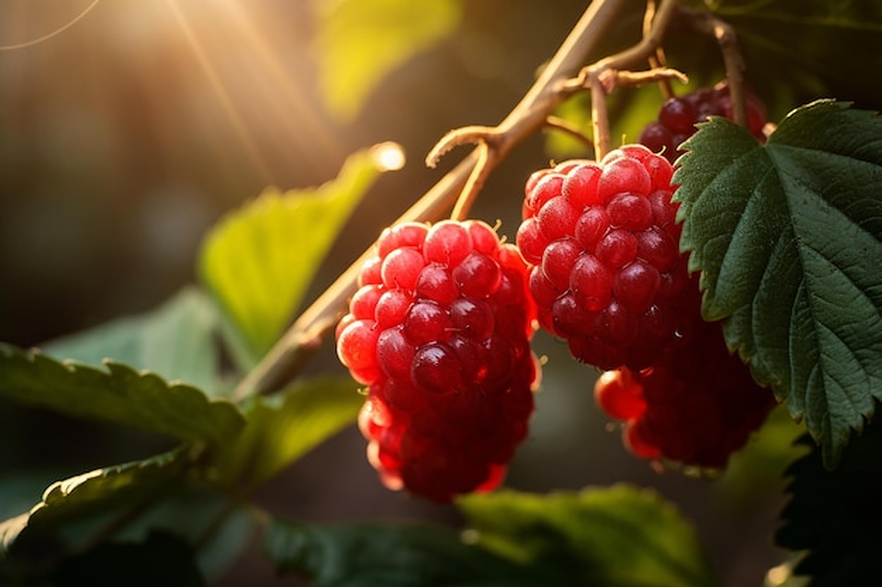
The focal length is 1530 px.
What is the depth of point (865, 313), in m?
0.128
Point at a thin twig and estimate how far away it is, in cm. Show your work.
Position in the image: (729, 58)
Edges: (706, 10), (747, 124)
Size in pixels = sqrt((747 - 706)**2 + (124 - 10)**2) = 121 px
Actual size ~ 1.1 cm
Distance from the camera = focal length * actual size / size in pixels = 1530 * 1.1 / 121 = 13.9 cm
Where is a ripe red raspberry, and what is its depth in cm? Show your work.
Position in the image: (441, 356)
Edges: (441, 224), (444, 500)
Size in pixels = sqrt((444 - 441)**2 + (500 - 224)**2) = 276 px
Actual size ~ 2.5 cm
Distance from the camera = focal length * actual size / size in pixels = 1530 * 2.5 / 276 = 13.9 cm
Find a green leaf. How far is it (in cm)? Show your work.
Position in the image: (796, 256)
Edges: (771, 138), (833, 465)
Size in pixels = sqrt((833 - 771)**2 + (465 - 138)**2) = 333 px
Actual size ~ 2.8 cm
Distance from the camera = focal length * actual size / size in pixels = 1530 * 2.8 / 333 = 12.9 cm
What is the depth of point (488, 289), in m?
0.137
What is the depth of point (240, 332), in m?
0.209
